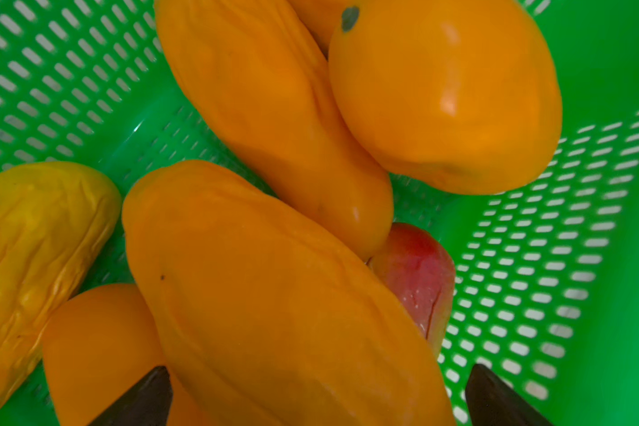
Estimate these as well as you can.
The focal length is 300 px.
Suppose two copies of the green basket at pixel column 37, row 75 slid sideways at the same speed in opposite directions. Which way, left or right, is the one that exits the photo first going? left
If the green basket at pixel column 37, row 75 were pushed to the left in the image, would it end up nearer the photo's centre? no
